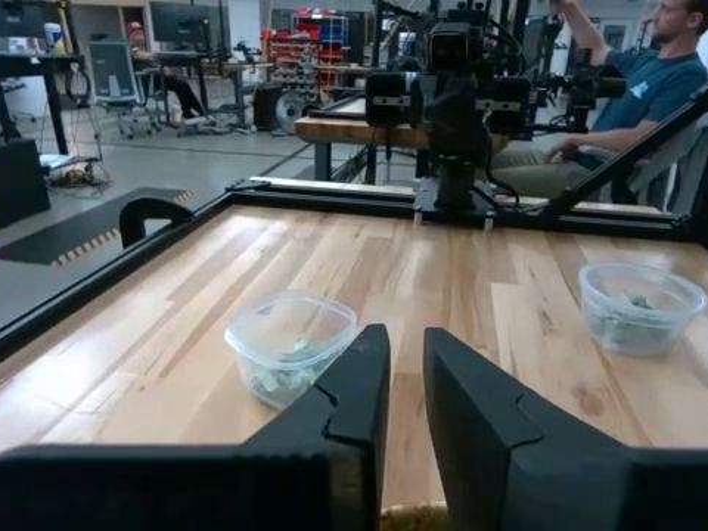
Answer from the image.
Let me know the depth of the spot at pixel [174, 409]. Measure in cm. 35.7cm
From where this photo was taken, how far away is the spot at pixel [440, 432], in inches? 3.5in
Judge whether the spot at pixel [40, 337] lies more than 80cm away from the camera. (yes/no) no
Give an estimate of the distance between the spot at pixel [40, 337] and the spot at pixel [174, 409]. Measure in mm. 181mm
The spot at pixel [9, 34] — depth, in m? 3.295m
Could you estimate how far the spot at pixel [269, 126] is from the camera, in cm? 506.6cm
